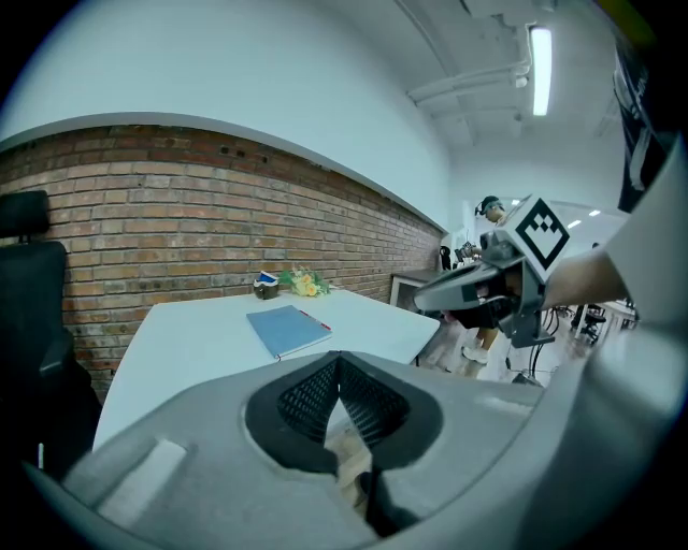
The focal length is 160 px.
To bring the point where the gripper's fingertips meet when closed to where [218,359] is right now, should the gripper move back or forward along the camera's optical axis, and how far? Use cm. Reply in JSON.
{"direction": "forward", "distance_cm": 13.3}

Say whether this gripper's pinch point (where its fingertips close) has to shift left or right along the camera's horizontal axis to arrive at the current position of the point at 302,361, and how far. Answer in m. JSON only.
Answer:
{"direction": "left", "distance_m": 0.030}

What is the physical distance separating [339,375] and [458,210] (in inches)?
133.81

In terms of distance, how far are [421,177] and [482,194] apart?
166.5 cm

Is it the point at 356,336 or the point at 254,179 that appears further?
the point at 254,179

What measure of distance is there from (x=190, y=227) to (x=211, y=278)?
0.779ft

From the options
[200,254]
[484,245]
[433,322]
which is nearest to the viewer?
[484,245]

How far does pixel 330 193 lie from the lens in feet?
3.156

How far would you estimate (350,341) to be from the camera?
1.220 ft

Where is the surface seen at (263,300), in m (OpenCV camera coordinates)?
(-0.287, 0.107, 0.583)

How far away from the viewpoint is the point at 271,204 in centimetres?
73.8

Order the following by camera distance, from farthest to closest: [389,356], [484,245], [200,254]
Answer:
1. [200,254]
2. [389,356]
3. [484,245]

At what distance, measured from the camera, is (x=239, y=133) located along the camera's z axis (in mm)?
499

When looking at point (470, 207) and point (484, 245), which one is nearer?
point (484, 245)

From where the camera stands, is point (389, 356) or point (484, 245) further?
point (389, 356)

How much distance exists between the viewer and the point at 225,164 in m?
0.554

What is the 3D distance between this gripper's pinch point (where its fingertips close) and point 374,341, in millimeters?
302

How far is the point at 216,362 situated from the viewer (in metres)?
0.234

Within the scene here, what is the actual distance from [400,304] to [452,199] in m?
2.279

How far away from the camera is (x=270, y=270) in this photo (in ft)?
2.593

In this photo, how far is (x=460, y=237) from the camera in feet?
8.920

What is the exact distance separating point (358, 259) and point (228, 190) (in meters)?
0.935

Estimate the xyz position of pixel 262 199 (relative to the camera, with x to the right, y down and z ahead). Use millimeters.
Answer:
(-369, -353, 704)

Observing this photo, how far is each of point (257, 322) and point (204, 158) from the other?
2.380 ft

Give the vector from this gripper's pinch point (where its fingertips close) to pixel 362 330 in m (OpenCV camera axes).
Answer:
(0.056, 0.106, 0.318)

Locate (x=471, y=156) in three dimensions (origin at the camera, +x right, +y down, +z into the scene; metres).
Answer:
(2.383, -2.101, 2.076)

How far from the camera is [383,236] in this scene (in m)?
1.408
